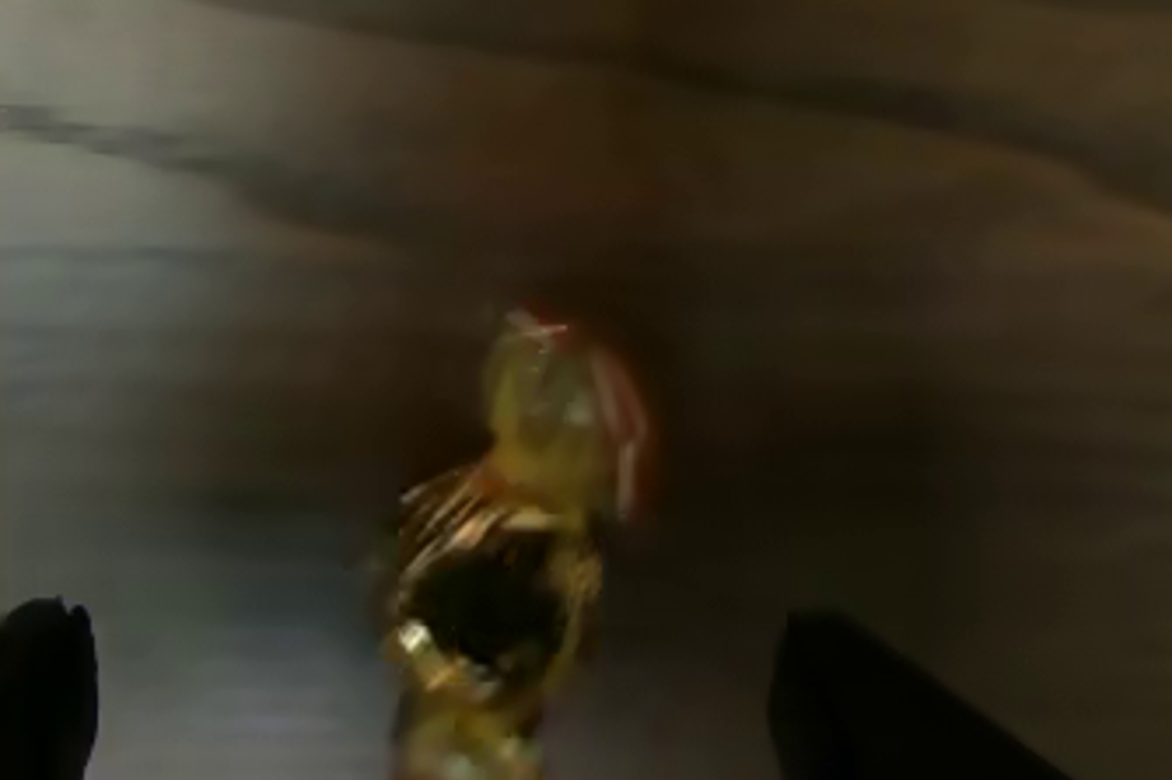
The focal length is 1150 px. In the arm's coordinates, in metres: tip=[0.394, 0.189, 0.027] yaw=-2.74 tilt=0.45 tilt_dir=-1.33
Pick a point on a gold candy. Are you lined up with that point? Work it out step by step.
Gold candy: pixel (509, 561)
Where the gripper would land: (459, 447)
Offset right in the picture: about 0.005 m
Offset up in the picture: about -0.011 m
Picture right, in the arm's axes = (cos(yaw), sin(yaw)) = (cos(-2.74), sin(-2.74)) = (-0.920, -0.391)
Picture up, in the arm's axes = (-sin(yaw), cos(yaw)) = (0.391, -0.920)
Move = offset right * picture right + offset up * picture up = 0.005 * (-0.920, -0.391) + (-0.011) * (0.391, -0.920) = (-0.009, 0.008) m
Goal = tip + move = (0.394, 0.189) + (-0.009, 0.008) = (0.385, 0.197) m
Distance to move = sqrt((-0.009)^2 + 0.008^2) = 0.012 m
Lined up (within 0.02 m)? 0.012 < 0.02, so yes
